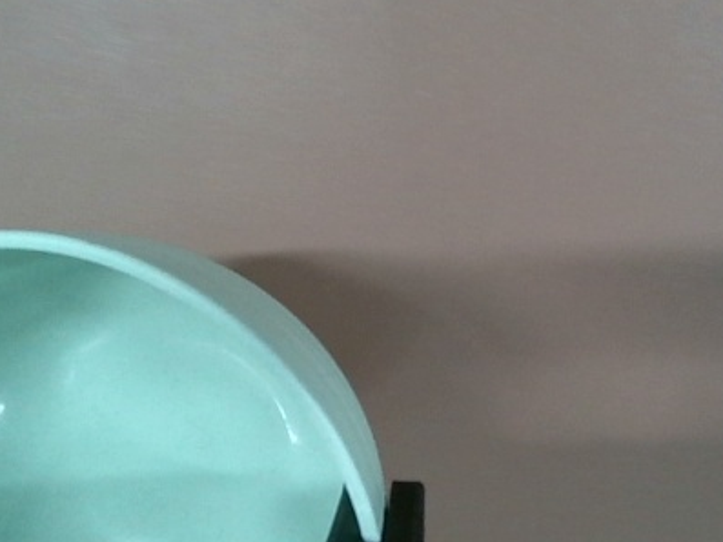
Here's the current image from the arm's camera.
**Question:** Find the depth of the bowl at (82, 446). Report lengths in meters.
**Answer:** 0.198 m

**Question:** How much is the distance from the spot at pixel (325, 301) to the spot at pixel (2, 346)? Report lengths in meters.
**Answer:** 0.087 m

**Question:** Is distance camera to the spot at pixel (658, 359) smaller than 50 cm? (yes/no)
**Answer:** yes

